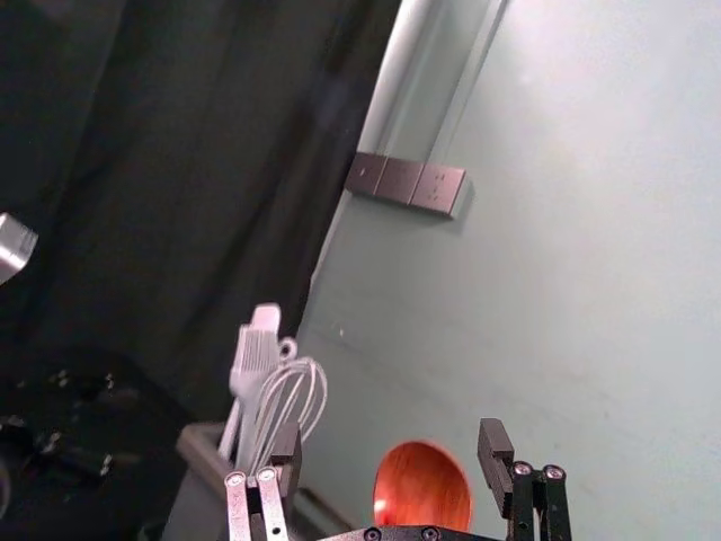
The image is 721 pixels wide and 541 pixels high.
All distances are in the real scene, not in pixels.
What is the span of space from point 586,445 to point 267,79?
0.84m

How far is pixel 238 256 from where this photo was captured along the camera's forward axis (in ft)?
3.03

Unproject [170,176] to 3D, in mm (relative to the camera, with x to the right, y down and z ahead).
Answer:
(-343, -173, 803)

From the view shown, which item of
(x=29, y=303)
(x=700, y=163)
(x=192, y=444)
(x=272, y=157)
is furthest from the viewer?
(x=272, y=157)

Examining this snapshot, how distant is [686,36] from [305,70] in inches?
25.93

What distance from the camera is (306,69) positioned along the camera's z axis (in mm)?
895

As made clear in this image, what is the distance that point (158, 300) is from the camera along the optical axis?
2.815 feet

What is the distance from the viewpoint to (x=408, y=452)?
26.5 centimetres

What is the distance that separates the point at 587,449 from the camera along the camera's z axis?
0.67 m

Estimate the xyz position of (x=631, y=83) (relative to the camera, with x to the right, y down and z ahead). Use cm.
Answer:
(45.2, -31.2, 73.1)

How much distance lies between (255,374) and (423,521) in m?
0.14

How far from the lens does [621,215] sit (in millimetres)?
704

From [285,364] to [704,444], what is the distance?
0.62 m

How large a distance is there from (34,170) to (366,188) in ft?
1.90

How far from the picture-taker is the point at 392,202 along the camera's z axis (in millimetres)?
923

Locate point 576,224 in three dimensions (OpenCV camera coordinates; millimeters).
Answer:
(362, -78, 738)

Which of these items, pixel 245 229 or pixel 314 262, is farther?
pixel 314 262

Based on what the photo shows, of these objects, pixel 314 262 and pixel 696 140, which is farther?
pixel 314 262

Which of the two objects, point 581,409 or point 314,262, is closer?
point 581,409

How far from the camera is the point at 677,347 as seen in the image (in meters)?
0.63

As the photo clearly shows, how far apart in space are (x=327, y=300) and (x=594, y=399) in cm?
54.5

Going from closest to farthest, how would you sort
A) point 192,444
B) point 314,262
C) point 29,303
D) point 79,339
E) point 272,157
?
point 192,444 < point 29,303 < point 79,339 < point 272,157 < point 314,262

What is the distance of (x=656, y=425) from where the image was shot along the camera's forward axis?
2.058 ft
